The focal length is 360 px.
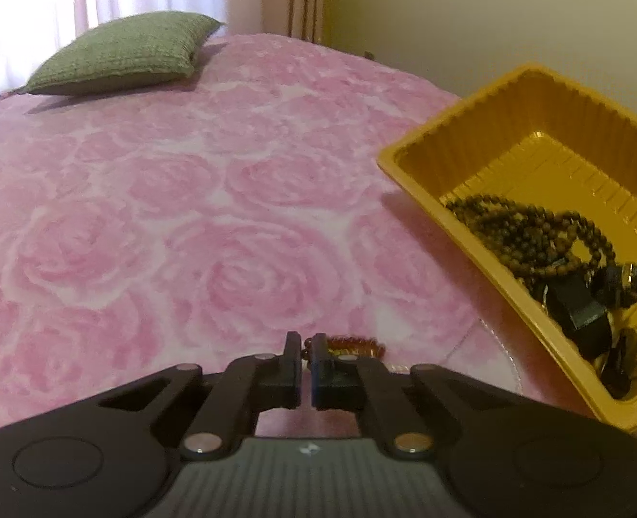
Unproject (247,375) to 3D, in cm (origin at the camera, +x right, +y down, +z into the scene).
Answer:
(-1.9, 3.1, 9.1)

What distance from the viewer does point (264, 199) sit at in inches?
11.84

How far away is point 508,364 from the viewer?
18.1 cm

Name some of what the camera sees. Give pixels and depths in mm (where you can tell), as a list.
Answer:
- pink rose bedspread [150, 237]: 255 mm
- reddish-brown bead bracelet [357, 345]
- green pillow [126, 52]: 540 mm
- tray [419, 179]

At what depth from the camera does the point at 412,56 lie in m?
1.549

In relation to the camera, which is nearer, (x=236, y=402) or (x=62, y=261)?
(x=236, y=402)

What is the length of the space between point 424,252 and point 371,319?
0.253ft

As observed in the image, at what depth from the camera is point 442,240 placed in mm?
265

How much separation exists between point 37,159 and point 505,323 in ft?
1.868

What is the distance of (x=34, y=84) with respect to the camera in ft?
1.669

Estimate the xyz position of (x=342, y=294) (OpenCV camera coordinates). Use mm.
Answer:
(15, 22, 221)

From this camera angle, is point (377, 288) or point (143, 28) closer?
point (377, 288)

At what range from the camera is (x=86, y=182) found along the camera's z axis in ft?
1.054

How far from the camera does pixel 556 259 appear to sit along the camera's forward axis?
20.6cm

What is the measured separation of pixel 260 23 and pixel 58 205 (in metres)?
1.690

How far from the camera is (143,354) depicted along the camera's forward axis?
177 millimetres

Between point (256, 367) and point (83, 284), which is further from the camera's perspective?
point (83, 284)

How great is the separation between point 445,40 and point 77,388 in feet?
5.742
